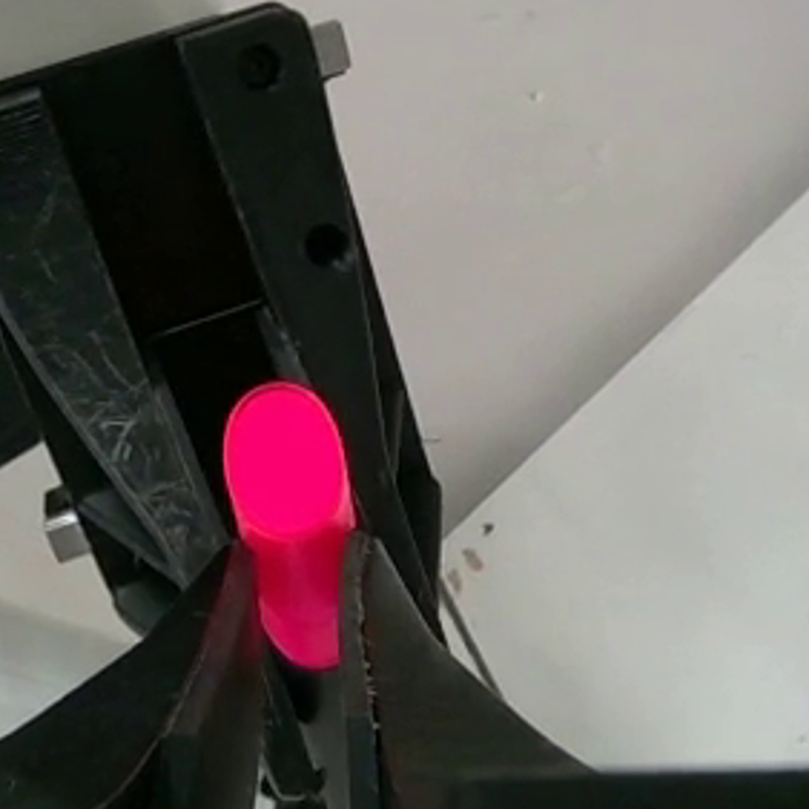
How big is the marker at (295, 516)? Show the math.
True size: about 3.9 cm
Edges: (269, 384), (326, 668)
Size in the image = sqrt((326 - 269)^2 + (668 - 384)^2) = 290 px
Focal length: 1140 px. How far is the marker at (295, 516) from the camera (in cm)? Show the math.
Distance = focal length * true size / size in the image = 1140 * 3.9 / 290 = 15.3 cm
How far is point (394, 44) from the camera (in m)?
0.712
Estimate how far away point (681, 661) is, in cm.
57.2
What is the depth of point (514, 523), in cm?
75.4
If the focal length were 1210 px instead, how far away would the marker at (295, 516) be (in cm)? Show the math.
Distance = focal length * true size / size in the image = 1210 * 3.9 / 290 = 16.3 cm
